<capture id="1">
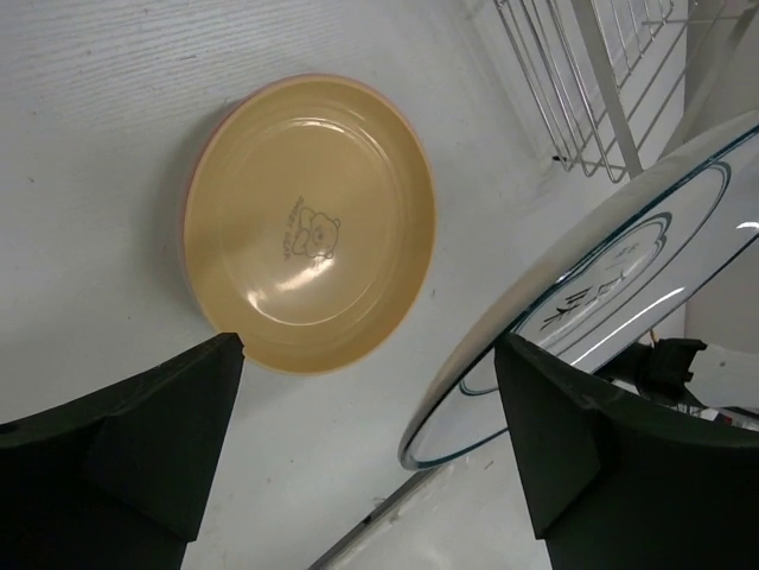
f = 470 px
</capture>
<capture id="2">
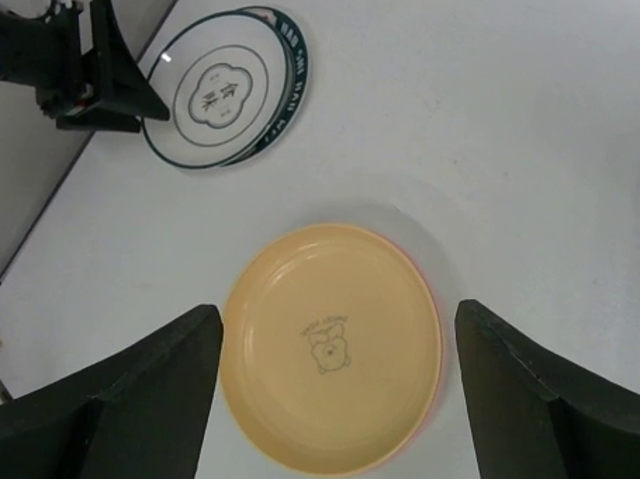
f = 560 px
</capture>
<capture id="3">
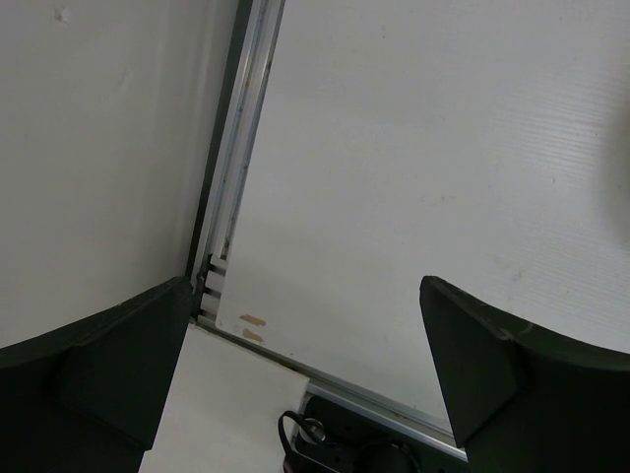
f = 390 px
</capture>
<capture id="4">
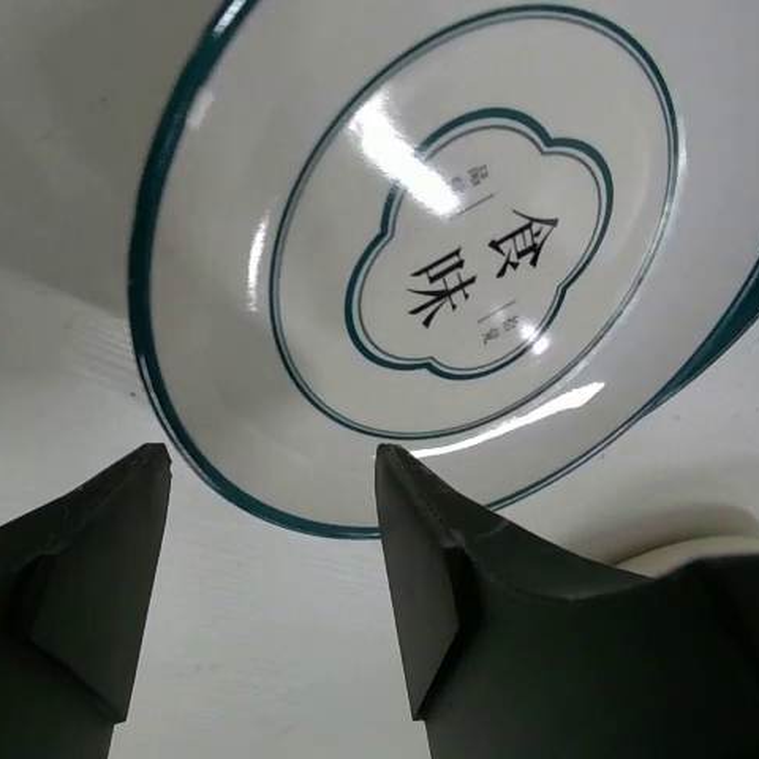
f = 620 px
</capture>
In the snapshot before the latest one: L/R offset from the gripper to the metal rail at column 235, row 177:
left 9 centimetres
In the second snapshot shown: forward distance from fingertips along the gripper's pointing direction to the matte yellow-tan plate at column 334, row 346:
15 centimetres
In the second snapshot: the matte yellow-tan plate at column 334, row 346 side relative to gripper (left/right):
left
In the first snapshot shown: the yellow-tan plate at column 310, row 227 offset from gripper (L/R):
left 4 centimetres
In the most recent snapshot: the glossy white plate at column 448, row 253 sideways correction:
right 5 centimetres
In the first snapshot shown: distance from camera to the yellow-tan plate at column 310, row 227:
33 centimetres
